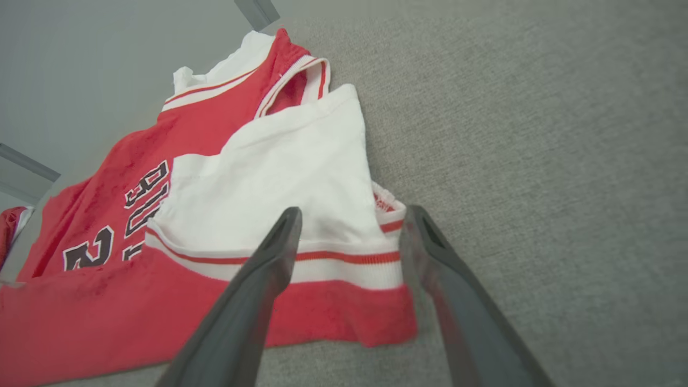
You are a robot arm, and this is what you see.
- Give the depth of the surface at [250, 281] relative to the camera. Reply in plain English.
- About 72 mm.
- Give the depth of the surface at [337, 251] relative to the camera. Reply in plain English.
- About 109 mm.
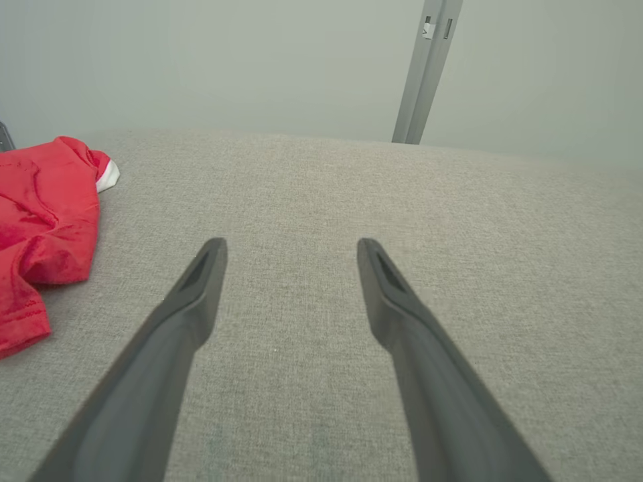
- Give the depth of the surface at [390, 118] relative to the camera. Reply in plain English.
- About 740 mm.
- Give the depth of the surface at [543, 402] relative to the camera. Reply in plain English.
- About 187 mm.
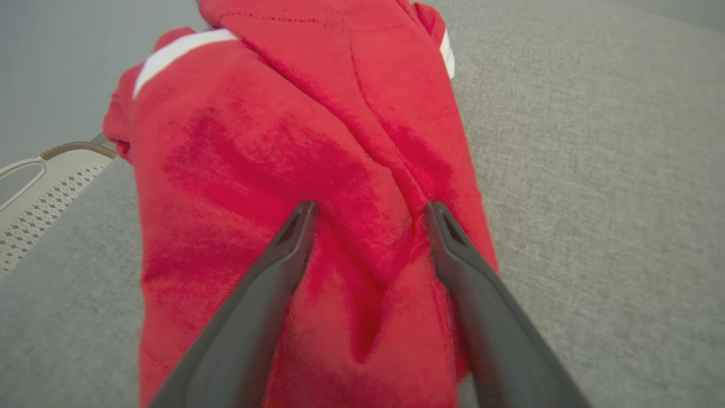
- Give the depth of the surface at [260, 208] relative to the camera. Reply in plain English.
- About 96 mm.
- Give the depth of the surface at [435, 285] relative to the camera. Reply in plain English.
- About 84 mm.
